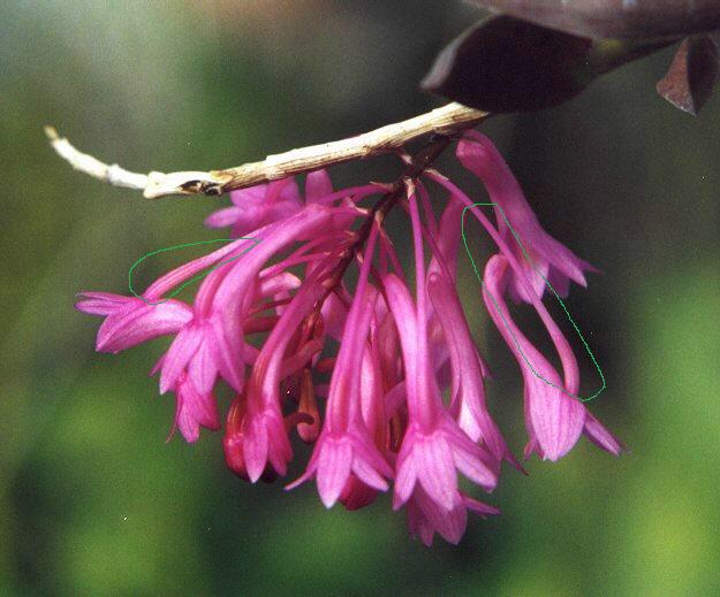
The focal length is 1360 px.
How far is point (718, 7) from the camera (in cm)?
13.7
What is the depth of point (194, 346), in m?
0.157
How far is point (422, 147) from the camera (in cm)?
16.5
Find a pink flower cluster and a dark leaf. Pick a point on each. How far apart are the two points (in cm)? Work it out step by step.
Pink flower cluster: at (363, 344), depth ≈ 16.1 cm
Dark leaf: at (523, 64), depth ≈ 14.1 cm
Difference in the image plane ≈ 3.4 cm
Depth difference = 16.1 - 14.1 = 2.0 cm
Distance = √(difference in the image plane² + depth difference²) = √(3.4² + 2.0²) = 3.9 cm
